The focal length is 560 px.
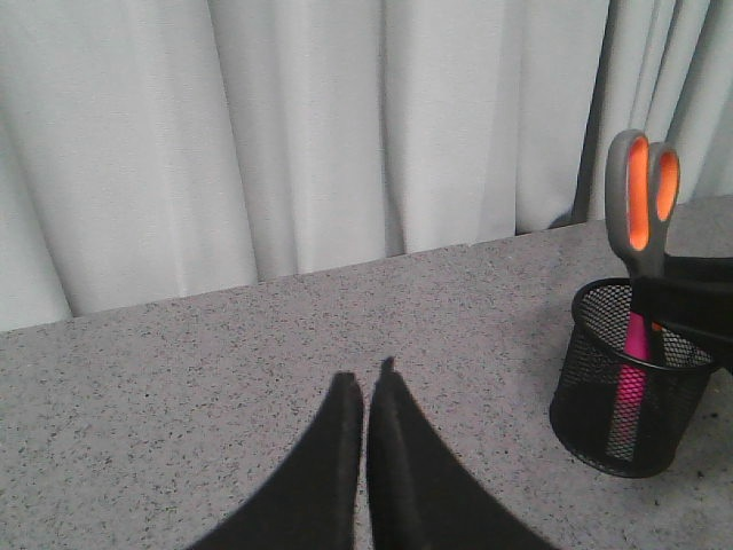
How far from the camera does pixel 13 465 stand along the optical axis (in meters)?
0.355

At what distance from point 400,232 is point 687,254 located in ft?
0.968

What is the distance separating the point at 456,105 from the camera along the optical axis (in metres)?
0.506

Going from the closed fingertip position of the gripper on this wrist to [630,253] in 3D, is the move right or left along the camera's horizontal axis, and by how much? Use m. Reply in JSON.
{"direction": "right", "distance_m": 0.144}

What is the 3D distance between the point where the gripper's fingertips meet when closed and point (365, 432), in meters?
0.049

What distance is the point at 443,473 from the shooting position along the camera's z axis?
3.00 inches

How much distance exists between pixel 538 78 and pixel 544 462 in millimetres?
369

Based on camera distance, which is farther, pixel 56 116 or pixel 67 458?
pixel 56 116

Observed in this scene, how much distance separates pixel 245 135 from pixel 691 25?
1.532ft

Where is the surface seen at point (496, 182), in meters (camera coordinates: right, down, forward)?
(0.130, -0.070, 0.567)

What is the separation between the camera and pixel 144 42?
15.28 inches

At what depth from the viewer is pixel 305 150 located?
480mm

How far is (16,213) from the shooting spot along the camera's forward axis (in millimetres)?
431

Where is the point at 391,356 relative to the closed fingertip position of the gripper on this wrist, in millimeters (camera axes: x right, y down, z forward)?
(19, 50, 331)

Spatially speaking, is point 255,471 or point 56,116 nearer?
point 255,471

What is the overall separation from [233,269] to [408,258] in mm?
173

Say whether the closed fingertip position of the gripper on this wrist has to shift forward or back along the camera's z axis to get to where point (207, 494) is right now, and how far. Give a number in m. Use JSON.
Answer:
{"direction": "forward", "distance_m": 0.226}

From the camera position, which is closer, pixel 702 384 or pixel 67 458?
pixel 702 384

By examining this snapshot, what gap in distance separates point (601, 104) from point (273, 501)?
2.045ft

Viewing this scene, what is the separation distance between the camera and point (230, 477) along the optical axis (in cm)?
35.2

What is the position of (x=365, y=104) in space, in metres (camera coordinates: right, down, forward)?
(-0.001, -0.130, 0.496)

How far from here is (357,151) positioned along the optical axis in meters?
0.512

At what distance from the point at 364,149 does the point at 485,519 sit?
18.41 inches

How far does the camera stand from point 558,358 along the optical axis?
0.450m

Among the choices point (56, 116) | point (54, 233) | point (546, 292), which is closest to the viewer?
point (56, 116)

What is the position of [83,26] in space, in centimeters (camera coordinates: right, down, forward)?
(-19.9, -15.8, 40.0)

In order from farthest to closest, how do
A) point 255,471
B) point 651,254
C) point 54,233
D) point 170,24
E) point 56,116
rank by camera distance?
point 54,233 > point 56,116 > point 170,24 > point 255,471 > point 651,254
